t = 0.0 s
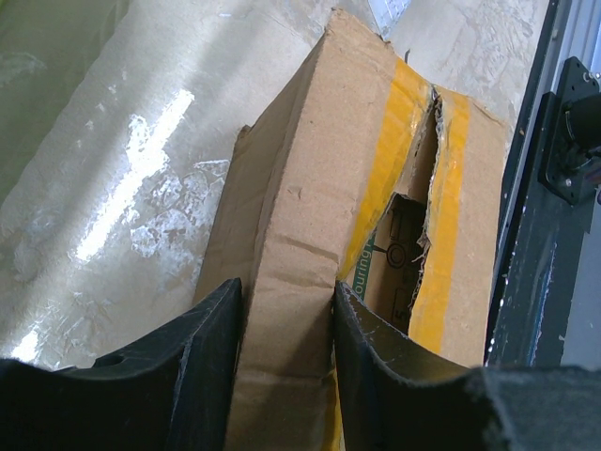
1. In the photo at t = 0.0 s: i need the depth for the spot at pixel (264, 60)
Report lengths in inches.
That's 11.2 inches.
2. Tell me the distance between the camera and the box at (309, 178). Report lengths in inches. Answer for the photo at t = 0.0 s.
Somewhere near 5.3 inches.
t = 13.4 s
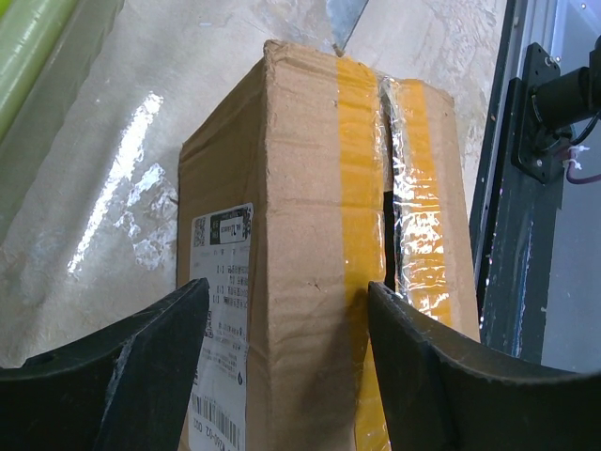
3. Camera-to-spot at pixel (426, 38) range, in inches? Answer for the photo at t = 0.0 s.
It's 14.7 inches away.
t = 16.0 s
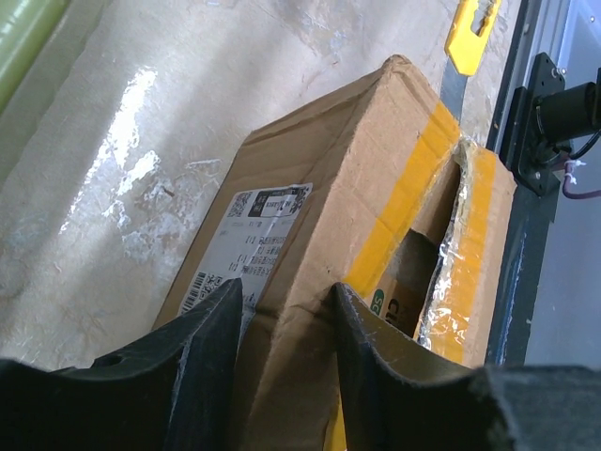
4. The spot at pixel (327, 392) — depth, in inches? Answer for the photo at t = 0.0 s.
It's 4.9 inches away.
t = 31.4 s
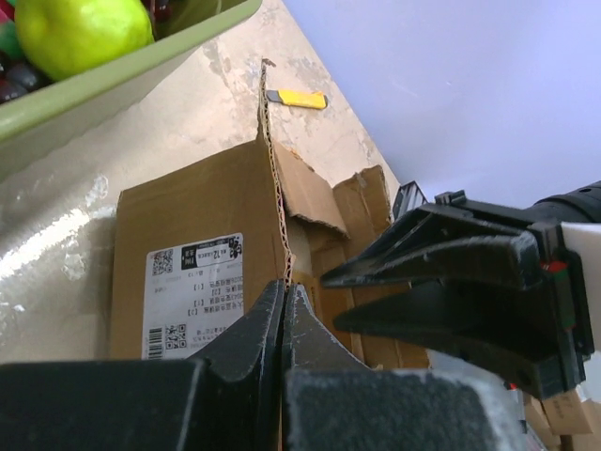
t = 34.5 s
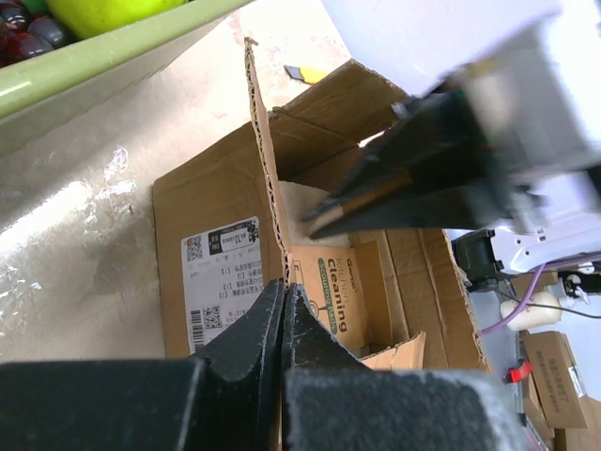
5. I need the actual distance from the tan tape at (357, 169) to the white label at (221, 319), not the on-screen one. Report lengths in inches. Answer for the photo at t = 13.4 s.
3.5 inches
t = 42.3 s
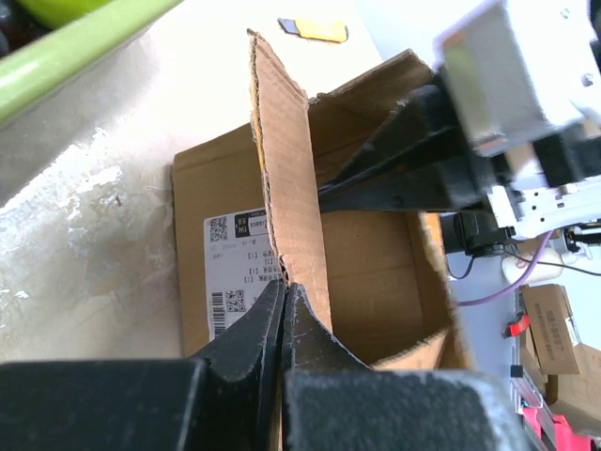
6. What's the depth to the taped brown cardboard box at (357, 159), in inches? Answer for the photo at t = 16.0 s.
It's roughly 5.4 inches from the lens.
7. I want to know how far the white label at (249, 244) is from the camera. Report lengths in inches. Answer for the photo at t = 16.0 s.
Close to 6.5 inches.
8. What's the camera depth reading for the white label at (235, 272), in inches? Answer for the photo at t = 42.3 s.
Depth: 8.8 inches.
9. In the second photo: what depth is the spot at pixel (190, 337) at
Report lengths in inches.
Depth: 4.9 inches.
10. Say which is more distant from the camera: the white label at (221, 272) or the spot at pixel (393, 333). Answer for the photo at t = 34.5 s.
The spot at pixel (393, 333).
